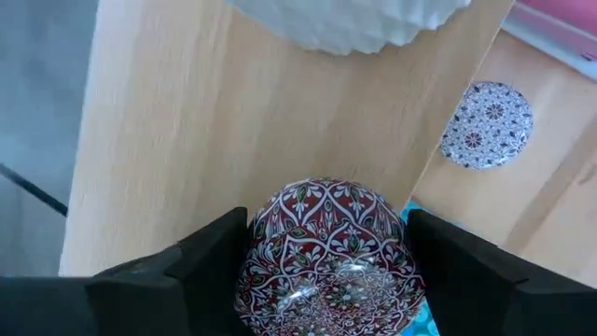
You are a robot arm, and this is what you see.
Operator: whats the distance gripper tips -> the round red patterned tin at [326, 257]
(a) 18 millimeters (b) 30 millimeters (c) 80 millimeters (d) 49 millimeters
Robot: (b)
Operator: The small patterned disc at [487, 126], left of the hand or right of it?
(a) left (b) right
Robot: (b)
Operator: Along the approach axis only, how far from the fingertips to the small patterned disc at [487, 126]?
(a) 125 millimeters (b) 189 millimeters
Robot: (a)
